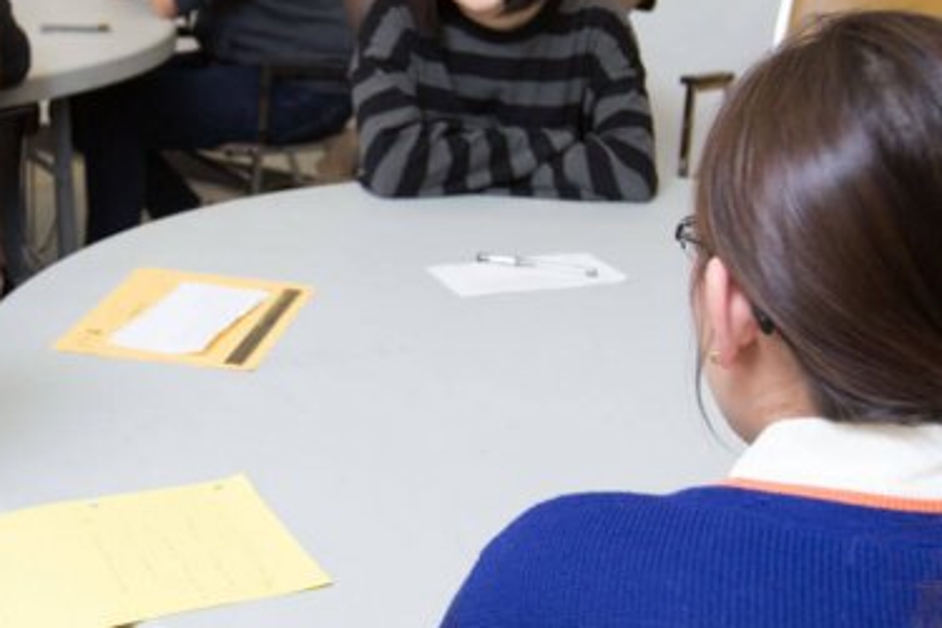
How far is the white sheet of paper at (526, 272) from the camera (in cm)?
186.9
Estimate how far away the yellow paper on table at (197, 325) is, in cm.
171.6
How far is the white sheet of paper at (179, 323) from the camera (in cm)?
171.8
